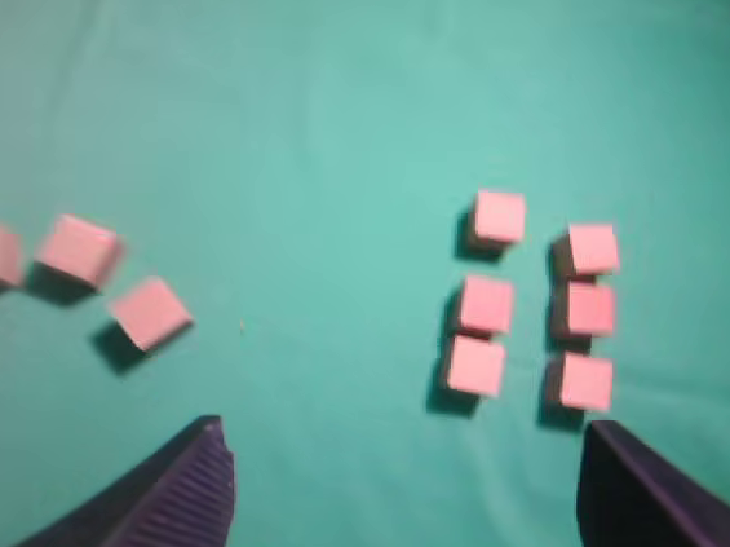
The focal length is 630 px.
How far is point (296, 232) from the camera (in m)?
0.39
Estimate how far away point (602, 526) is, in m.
0.11
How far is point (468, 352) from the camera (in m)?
0.36
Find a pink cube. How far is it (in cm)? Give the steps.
Position in the image: (151, 314)
Edge pixels: (134, 290), (167, 337)
Size in pixels = √((167 - 134)² + (337 - 290)²) = 57 px
True size ≈ 3.0 cm
Distance = focal length × true size / size in pixels = 630 × 3.0 / 57 = 33.2 cm
